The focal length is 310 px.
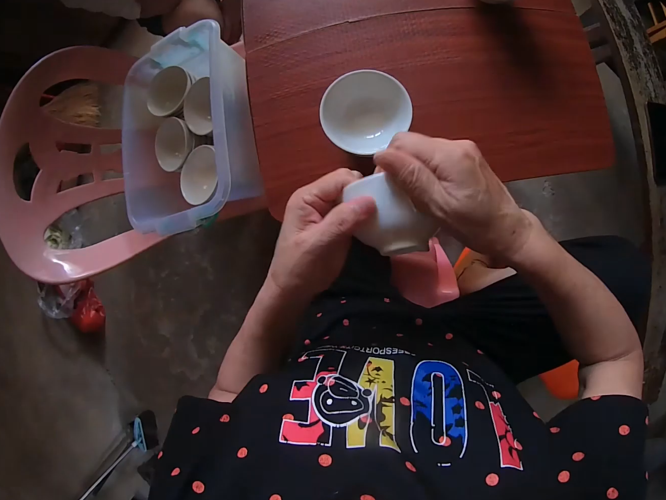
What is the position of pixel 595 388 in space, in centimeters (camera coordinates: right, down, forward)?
(23.6, 13.2, 18.7)

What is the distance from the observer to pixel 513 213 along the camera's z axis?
19.3cm

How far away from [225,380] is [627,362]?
44.4cm

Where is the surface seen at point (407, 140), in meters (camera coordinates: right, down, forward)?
(0.050, -0.076, 0.202)

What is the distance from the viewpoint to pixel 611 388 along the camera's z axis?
0.17 meters

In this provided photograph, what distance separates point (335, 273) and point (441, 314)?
0.628 feet

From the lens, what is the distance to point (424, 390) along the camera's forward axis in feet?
0.80

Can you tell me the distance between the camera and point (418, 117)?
15.68 inches

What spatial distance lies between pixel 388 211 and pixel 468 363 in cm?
18.1

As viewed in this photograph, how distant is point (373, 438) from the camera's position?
186 millimetres

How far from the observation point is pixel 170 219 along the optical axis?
41.9cm

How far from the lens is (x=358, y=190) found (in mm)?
229

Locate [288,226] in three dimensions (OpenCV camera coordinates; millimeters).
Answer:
(-36, -19, 247)

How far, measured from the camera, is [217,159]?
1.281 feet

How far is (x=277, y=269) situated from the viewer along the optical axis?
0.837 ft
